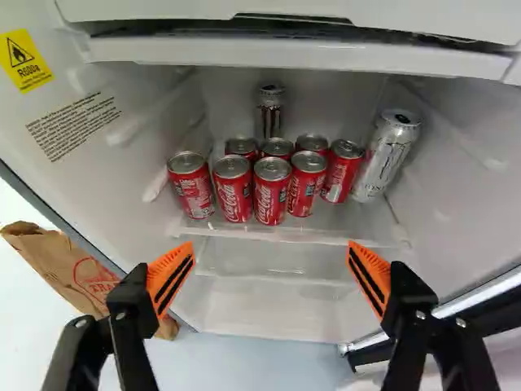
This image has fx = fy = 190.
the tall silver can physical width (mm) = 59
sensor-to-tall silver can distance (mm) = 293
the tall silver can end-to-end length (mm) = 153
